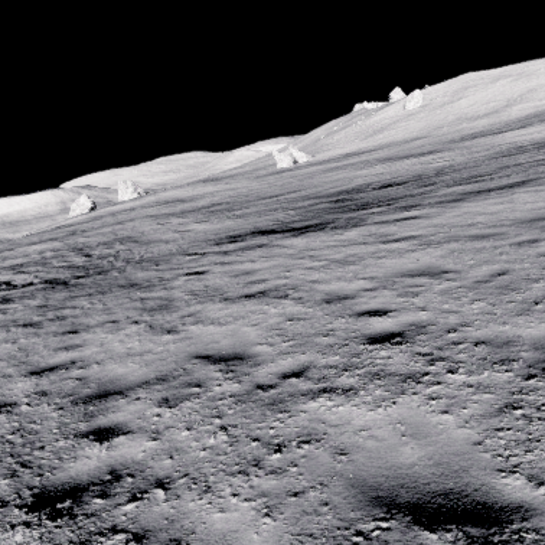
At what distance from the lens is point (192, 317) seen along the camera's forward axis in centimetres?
918

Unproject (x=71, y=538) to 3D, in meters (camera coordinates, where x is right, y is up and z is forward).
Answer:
(-1.62, -2.16, 3.86)

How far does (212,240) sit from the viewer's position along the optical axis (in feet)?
63.6

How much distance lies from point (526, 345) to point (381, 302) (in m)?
2.72

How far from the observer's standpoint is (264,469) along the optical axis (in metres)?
4.13

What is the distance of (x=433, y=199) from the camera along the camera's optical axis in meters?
16.6

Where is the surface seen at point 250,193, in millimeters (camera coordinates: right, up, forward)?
(-1943, 7257, 42746)

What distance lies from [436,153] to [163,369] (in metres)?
36.6

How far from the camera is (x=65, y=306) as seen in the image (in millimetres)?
12889

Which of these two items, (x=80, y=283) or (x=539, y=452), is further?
(x=80, y=283)

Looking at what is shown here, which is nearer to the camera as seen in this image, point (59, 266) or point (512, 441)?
point (512, 441)

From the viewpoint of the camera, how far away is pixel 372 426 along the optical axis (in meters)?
4.35

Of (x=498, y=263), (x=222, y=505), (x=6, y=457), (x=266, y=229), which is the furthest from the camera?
(x=266, y=229)

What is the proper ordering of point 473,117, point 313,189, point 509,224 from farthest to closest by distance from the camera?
point 473,117
point 313,189
point 509,224

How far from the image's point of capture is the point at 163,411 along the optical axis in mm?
5645

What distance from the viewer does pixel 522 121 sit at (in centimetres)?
4796

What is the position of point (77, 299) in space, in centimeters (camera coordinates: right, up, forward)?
(-554, -76, 1353)

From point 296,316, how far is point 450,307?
2.52 m

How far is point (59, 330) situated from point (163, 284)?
308 centimetres

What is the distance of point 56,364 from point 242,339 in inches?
136

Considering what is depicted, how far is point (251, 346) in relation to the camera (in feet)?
23.0

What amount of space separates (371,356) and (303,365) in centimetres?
88

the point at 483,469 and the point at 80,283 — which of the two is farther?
the point at 80,283
